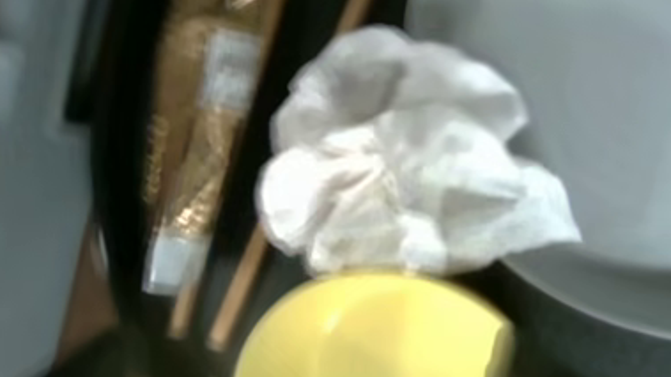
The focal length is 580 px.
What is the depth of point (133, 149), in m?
0.276
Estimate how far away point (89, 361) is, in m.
0.086
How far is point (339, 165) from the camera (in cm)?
19.0
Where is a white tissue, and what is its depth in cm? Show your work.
Position in the image: (397, 188)
Edges: (368, 27), (432, 272)
Size in the image = sqrt((432 - 368)^2 + (272 - 27)^2) = 253 px
Physical size: about 8.2 cm
Distance from the camera = focal length * physical size / size in the image = 580 * 8.2 / 253 = 18.8 cm
